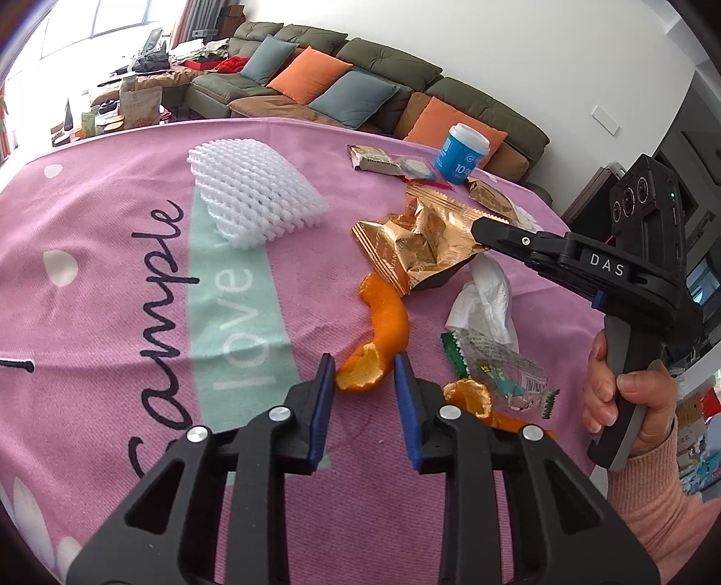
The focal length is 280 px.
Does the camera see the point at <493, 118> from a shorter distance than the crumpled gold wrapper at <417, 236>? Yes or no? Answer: no
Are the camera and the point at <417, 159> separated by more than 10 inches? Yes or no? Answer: yes
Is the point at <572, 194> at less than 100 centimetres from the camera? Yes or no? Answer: no
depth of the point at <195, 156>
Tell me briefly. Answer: In this image, the depth of the point at <195, 156> is roughly 19 centimetres.
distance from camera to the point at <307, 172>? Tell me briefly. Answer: From the lens, the point at <307, 172> is about 26 centimetres away.
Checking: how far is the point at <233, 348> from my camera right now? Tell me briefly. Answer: The point at <233, 348> sits 13 centimetres from the camera.
